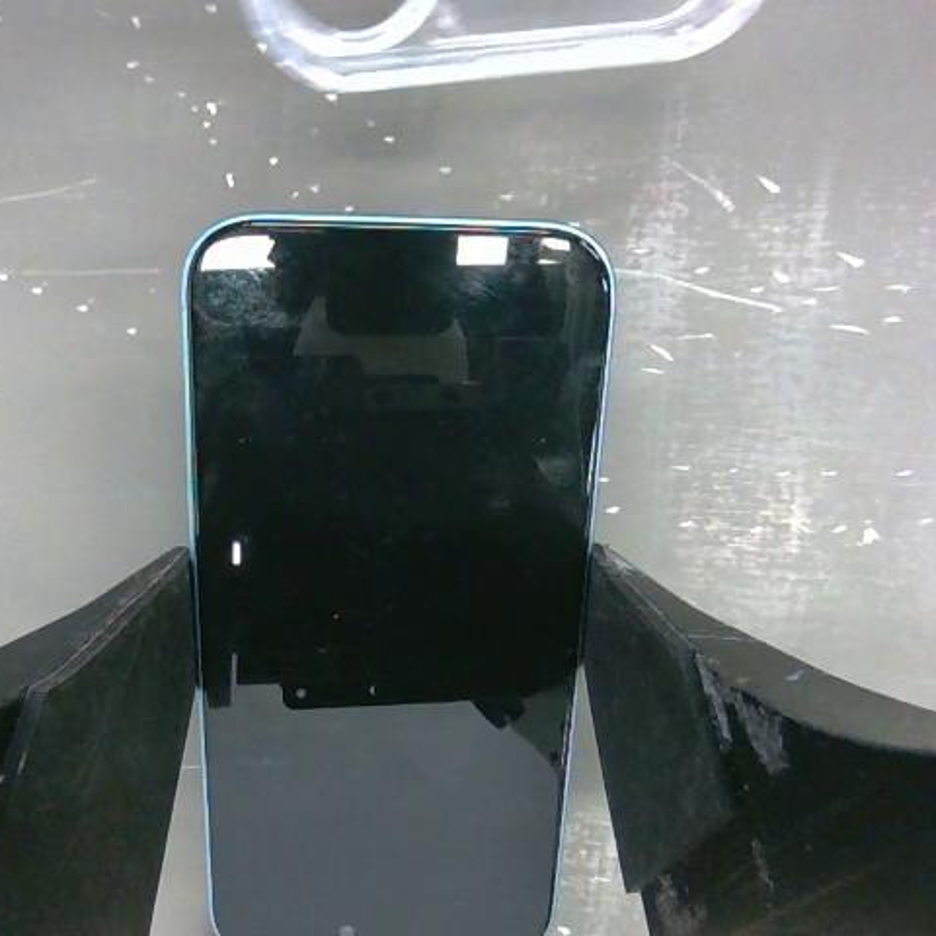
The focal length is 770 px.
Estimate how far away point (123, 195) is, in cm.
18.3
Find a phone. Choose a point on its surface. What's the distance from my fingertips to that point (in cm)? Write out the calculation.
Where the fingertips would meet: pixel (391, 567), depth ≈ 14.9 cm
Phone: pixel (396, 375), depth ≈ 12.7 cm
Ahead = object depth - fingertip depth = 12.7 - 14.9 = -2.2 cm
Right of the fingertips ≈ 0.1 cm
Down from the fingertips ≈ -3.5 cm
Distance = √(ahead² + right² + down²) = √((-2.2)² + 0.1² + (-3.5)²) = 4.1 cm
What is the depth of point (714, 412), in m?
0.161
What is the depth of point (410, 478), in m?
0.131
